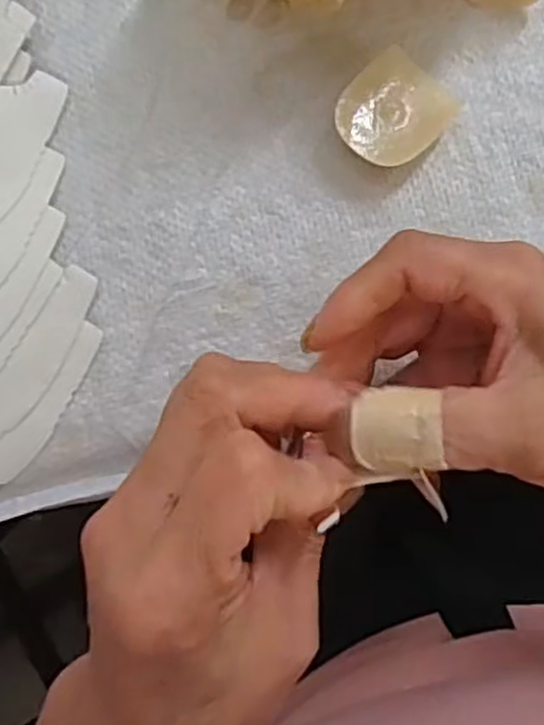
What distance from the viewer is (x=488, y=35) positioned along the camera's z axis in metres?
0.296

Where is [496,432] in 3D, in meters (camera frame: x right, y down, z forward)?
(0.060, 0.018, 0.197)

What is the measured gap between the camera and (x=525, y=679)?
29.2 centimetres

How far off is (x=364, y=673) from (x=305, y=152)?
222mm

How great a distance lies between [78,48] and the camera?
29.7cm

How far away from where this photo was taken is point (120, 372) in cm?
29.3

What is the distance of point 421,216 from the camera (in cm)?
29.4

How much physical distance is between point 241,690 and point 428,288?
0.115m

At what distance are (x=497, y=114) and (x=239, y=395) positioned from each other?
0.182 meters

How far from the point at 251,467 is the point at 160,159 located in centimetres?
16.6

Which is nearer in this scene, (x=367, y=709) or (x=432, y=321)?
(x=432, y=321)

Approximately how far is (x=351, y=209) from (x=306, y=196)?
0.019m

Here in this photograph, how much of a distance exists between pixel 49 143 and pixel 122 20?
6.1cm

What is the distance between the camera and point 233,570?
7.11 inches

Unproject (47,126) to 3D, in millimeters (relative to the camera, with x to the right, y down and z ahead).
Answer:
(-90, -97, 295)

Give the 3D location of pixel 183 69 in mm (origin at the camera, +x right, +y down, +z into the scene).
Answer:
(-36, -123, 296)

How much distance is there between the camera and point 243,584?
20.5cm

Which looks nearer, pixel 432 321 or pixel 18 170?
pixel 432 321

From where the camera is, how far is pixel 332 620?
14.54 inches

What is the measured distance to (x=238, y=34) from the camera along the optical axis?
297 millimetres

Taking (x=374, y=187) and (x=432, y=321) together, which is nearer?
(x=432, y=321)
